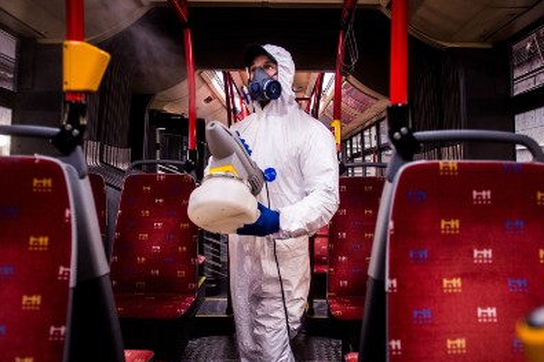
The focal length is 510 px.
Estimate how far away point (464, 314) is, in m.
1.069
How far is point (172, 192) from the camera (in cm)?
228.8
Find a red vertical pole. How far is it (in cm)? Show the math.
Pixel: (190, 88)
Edges: (187, 26), (193, 150)
Apparent size = sqrt((193 - 187)^2 + (150 - 26)^2) = 124 px
Physical size ≈ 58.9 cm
Depth = focal length * physical size / apparent size = 510 * 58.9 / 124 = 242.2 cm
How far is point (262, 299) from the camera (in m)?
1.770
